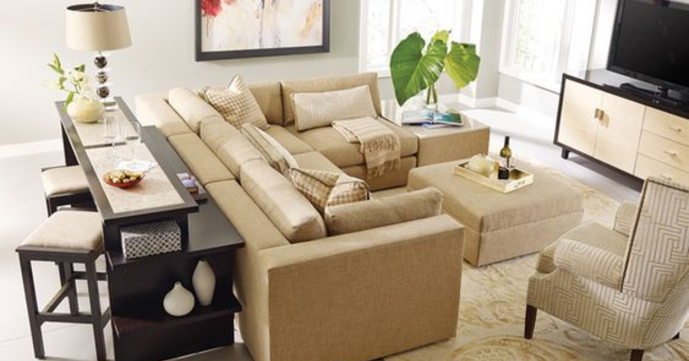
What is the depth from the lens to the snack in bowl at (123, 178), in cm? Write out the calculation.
Opposite edges: (103, 175), (140, 181)
True span across the line of sight ≈ 17.4 cm
Apparent span = √((140 − 103)² + (181 − 175)²) = 37 px
Focal length ≈ 730 px
Depth = focal length × true span ÷ apparent span = 730 × 17.4 ÷ 37 = 343.3 cm
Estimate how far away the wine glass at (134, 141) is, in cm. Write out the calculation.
Opposite edges: (133, 123), (133, 160)
True span across the line of sight ≈ 20.1 cm
Apparent span = 160 − 123 = 37 px
Depth = focal length × true span ÷ apparent span = 730 × 20.1 ÷ 37 = 396.6 cm
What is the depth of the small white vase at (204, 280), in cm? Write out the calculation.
Opposite edges: (203, 259), (203, 306)
True span across the line of sight ≈ 21.2 cm
Apparent span = 306 − 259 = 47 px
Depth = focal length × true span ÷ apparent span = 730 × 21.2 ÷ 47 = 329.3 cm
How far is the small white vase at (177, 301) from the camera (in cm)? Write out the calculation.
Opposite edges: (189, 290), (169, 315)
True span across the line of sight ≈ 14.3 cm
Apparent span = √((189 − 169)² + (315 − 290)²) = 32 px
Depth = focal length × true span ÷ apparent span = 730 × 14.3 ÷ 32 = 326.2 cm
